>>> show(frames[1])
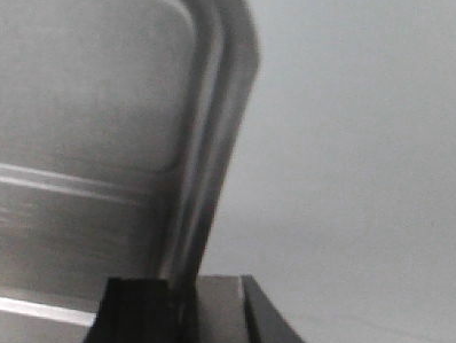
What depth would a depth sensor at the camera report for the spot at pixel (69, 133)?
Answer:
Depth: 126 mm.
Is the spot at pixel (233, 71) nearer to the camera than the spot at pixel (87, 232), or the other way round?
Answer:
It's the spot at pixel (233, 71).
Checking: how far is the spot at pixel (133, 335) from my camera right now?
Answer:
The depth is 93 mm.
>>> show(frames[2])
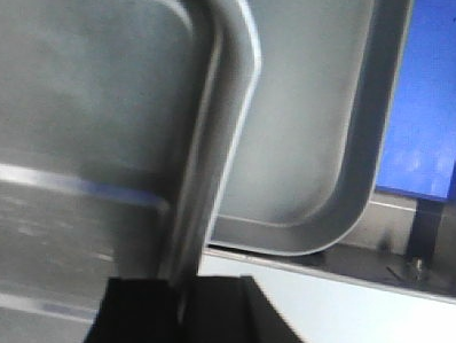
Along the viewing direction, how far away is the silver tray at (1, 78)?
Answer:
That's 123 mm.
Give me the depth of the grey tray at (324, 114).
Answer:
250 mm.
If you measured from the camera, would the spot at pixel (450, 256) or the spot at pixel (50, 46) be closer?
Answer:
That would be the spot at pixel (50, 46).
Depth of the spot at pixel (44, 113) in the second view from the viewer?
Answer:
126 mm, roughly.
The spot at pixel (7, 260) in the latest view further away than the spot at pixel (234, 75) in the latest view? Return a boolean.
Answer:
True
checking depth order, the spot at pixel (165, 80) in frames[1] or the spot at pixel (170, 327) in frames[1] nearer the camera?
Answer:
The spot at pixel (170, 327) in frames[1], by the look of it.
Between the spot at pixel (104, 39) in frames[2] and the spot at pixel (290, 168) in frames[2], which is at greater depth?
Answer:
The spot at pixel (290, 168) in frames[2] is the more distant one.
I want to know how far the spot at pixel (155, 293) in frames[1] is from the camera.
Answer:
105 mm.
